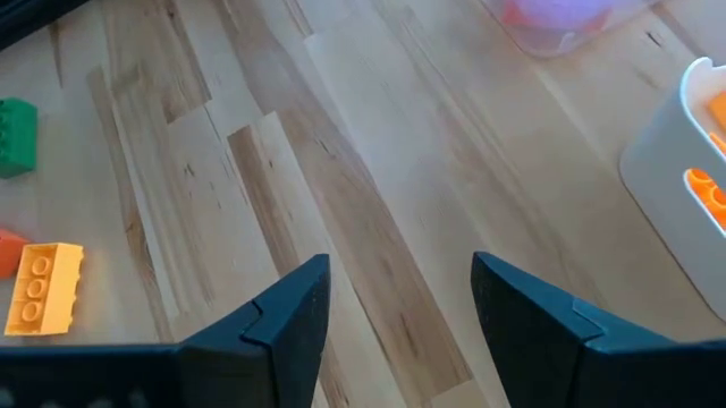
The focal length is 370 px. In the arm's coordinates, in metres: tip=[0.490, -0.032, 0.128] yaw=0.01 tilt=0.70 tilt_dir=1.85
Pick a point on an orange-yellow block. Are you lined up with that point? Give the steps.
Orange-yellow block: pixel (49, 271)
Going straight down, the gripper lands at: (433, 295)
Offset right in the picture: about -0.277 m
Offset up in the picture: about 0.019 m
Picture right, in the arm's axes = (cos(yaw), sin(yaw)) = (cos(0.01), sin(0.01)) = (1.000, 0.010)
Picture up, in the arm's axes = (-sin(yaw), cos(yaw)) = (-0.010, 1.000)
Move = offset right * picture right + offset up * picture up = -0.277 * (1.000, 0.010) + 0.019 * (-0.010, 1.000) = (-0.277, 0.016) m
Goal = tip + move = (0.490, -0.032) + (-0.277, 0.016) = (0.213, -0.016) m
Distance to move = sqrt((-0.277)^2 + 0.016^2) = 0.277 m
Lined up (within 0.02 m)? 0.277 >= 0.02, so no
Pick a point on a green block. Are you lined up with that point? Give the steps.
Green block: pixel (18, 112)
Going straight down, the gripper lands at: (433, 295)
Offset right in the picture: about -0.354 m
Offset up in the picture: about 0.161 m
Picture right, in the arm's axes = (cos(yaw), sin(yaw)) = (cos(0.01), sin(0.01)) = (1.000, 0.010)
Picture up, in the arm's axes = (-sin(yaw), cos(yaw)) = (-0.010, 1.000)
Move = offset right * picture right + offset up * picture up = -0.354 * (1.000, 0.010) + 0.161 * (-0.010, 1.000) = (-0.356, 0.157) m
Goal = tip + move = (0.490, -0.032) + (-0.356, 0.157) = (0.134, 0.125) m
Distance to move = sqrt((-0.356)^2 + 0.157^2) = 0.389 m
Lined up (within 0.02 m)? 0.389 >= 0.02, so no
